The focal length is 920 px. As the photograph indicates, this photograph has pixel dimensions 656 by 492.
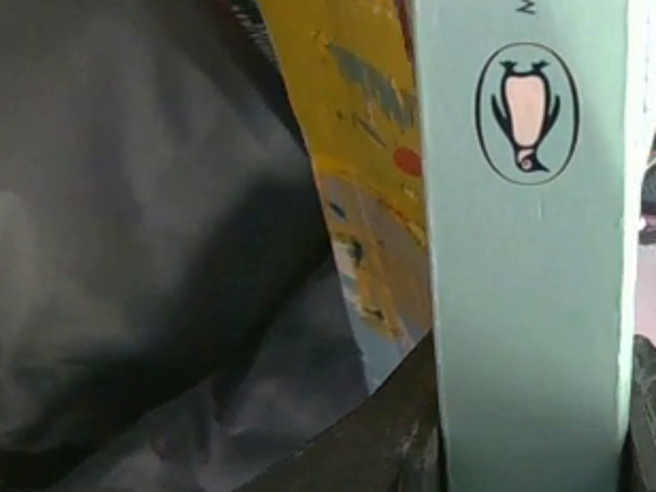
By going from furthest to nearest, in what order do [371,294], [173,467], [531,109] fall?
[173,467] → [371,294] → [531,109]

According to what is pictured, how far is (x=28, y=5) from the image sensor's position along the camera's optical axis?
10.01 inches

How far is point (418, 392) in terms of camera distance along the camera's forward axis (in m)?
0.108

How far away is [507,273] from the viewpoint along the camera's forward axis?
0.089 meters

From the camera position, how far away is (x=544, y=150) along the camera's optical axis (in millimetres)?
83

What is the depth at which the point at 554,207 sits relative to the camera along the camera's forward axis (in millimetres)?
85

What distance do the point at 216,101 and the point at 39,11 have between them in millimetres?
58

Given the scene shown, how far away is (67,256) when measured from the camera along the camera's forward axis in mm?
275

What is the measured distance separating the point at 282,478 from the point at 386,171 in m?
0.116

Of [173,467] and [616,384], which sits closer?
[616,384]

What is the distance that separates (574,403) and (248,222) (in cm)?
22.8

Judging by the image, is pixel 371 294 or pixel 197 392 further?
pixel 197 392

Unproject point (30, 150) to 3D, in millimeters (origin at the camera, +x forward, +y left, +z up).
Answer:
(263, 75, 25)

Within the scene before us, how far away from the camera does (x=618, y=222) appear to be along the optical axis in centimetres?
8.5

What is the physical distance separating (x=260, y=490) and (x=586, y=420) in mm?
34

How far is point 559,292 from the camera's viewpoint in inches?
3.48

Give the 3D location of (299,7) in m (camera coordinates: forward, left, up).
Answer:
(0.201, 0.005, 0.051)

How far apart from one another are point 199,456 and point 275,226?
8.2cm

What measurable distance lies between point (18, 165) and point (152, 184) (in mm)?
39

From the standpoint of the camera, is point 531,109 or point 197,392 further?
point 197,392

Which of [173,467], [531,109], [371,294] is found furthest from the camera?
[173,467]

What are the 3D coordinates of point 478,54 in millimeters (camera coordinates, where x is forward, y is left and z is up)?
(81, -13, 17)

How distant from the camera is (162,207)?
292mm
